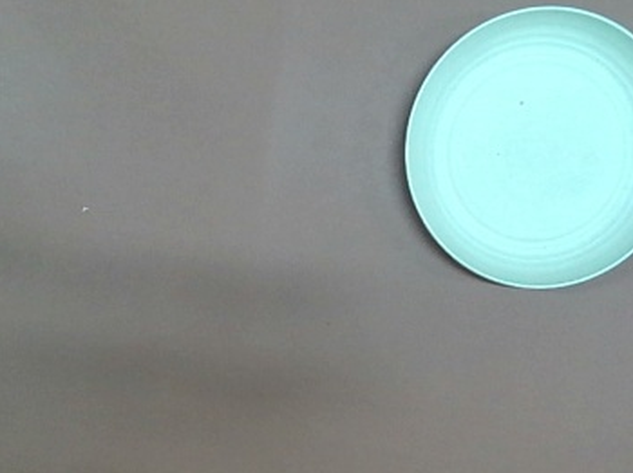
depth reading for the spot at (24, 343): 63.8 centimetres
sensor-to-spot at (335, 361) distance: 61.2 centimetres
the spot at (458, 230) observed depth: 58.9 centimetres
depth of the spot at (442, 37): 58.9 centimetres
3D distance between the spot at (384, 394) and the spot at (442, 37): 30.8 centimetres
the spot at (286, 376) observed depth: 61.7 centimetres
lens-to-spot at (384, 394) distance: 61.0 centimetres
direct distance the spot at (286, 376)–the spot at (24, 343): 24.0 centimetres
